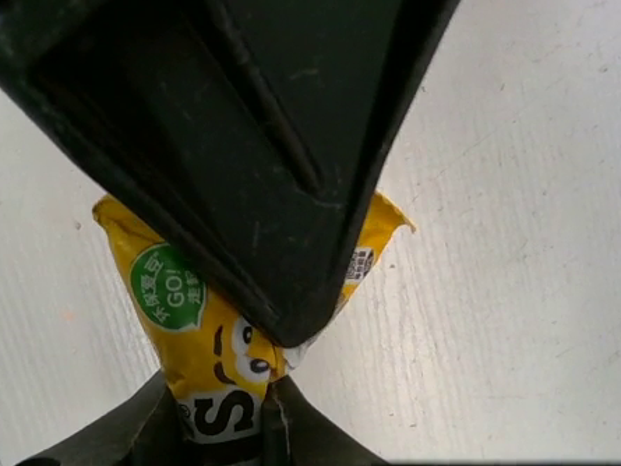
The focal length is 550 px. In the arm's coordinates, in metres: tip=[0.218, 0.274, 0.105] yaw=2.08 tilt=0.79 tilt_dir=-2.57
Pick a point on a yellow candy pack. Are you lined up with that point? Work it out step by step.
Yellow candy pack: pixel (218, 362)
Where the gripper would land if it went straight down: (225, 367)
Error right in the picture ≈ 0.002 m
Error up in the picture ≈ 0.010 m
Picture right, in the arm's axes = (cos(yaw), sin(yaw)) = (cos(2.08), sin(2.08)) = (-0.487, 0.873)
Picture up, in the arm's axes = (-sin(yaw), cos(yaw)) = (-0.873, -0.487)
Move = error right * picture right + error up * picture up = 0.002 * (-0.487, 0.873) + 0.010 * (-0.873, -0.487) = (-0.010, -0.003) m
Goal = tip + move = (0.218, 0.274) + (-0.010, -0.003) = (0.208, 0.271) m
Length of the move = sqrt((-0.010)^2 + (-0.003)^2) = 0.010 m
Lined up (within 0.02 m)? 0.010 < 0.02, so yes
